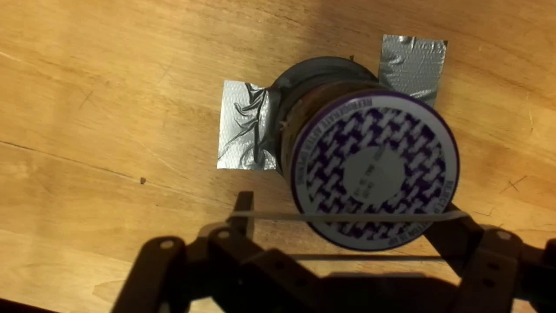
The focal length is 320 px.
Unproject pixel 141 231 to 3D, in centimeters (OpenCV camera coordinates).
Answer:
(-12.1, 6.4, 27.8)

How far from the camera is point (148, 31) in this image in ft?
0.773

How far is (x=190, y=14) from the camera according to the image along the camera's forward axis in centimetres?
23.3

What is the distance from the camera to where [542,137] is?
258 millimetres

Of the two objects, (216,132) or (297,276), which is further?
(216,132)

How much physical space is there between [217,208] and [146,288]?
0.186 metres

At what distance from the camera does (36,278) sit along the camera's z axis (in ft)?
0.949

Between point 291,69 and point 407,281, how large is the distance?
18.2 centimetres

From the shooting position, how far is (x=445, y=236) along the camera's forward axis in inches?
5.49

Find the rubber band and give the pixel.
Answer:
[278,214]

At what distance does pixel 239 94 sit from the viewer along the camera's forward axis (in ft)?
0.812

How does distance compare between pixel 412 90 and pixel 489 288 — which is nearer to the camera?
pixel 489 288

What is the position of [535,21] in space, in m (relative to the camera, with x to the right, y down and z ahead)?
(0.188, -0.101, 0.235)

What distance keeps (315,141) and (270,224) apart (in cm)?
17.2

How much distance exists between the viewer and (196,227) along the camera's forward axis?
0.911ft

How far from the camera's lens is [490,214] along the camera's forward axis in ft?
0.905

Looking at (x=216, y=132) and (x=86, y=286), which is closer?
(x=216, y=132)

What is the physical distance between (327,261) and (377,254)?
45mm
